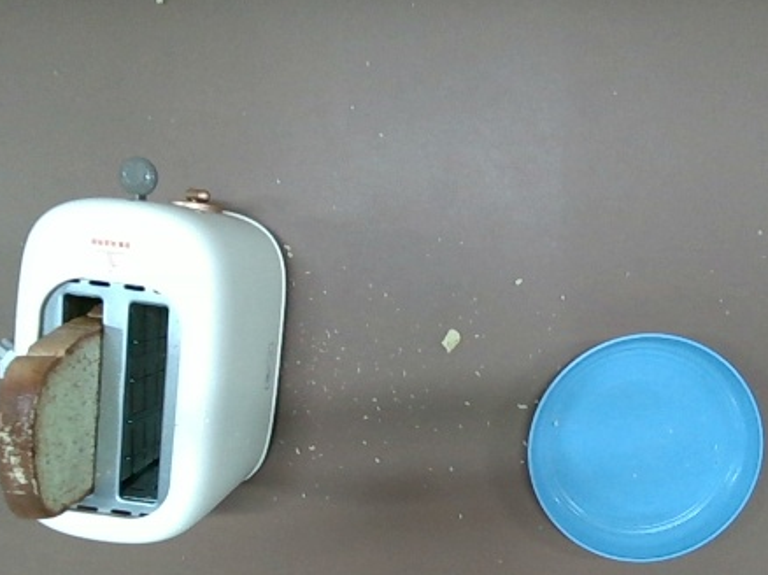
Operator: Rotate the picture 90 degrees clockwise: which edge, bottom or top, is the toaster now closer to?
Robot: Top.
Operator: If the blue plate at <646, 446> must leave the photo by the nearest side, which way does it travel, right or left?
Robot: Right.
